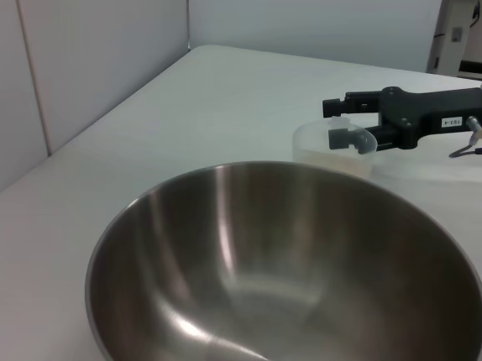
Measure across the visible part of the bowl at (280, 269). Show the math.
Real size ≈ 22.1 cm
Edge pixels: (91, 261), (468, 261)
Size in the image = 468 − 91 = 377 px
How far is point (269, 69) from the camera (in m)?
0.77
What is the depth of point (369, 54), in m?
0.82
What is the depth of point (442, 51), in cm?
149.9
